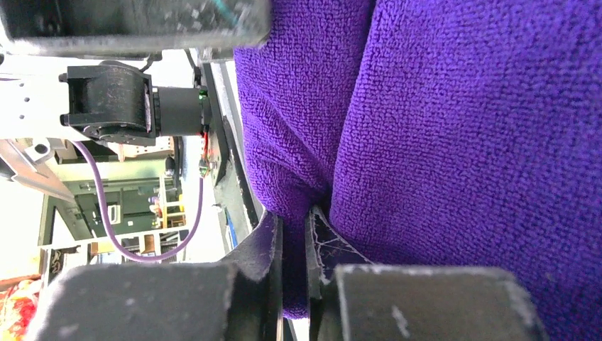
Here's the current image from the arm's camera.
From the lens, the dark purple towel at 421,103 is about ninety-four millimetres away.
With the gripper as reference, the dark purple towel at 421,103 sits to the right.
